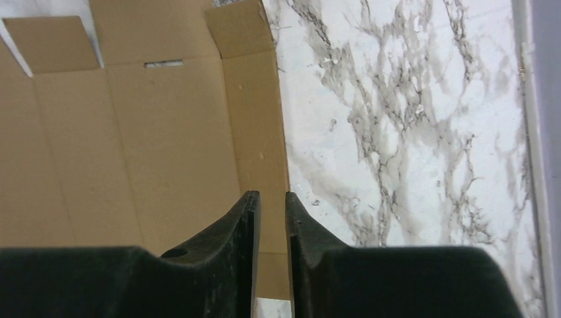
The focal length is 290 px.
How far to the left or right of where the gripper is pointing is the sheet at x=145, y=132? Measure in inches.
Left by 4.3 inches
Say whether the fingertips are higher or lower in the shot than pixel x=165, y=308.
Higher
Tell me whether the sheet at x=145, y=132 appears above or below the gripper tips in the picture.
Above
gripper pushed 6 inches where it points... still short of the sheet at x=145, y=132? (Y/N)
N
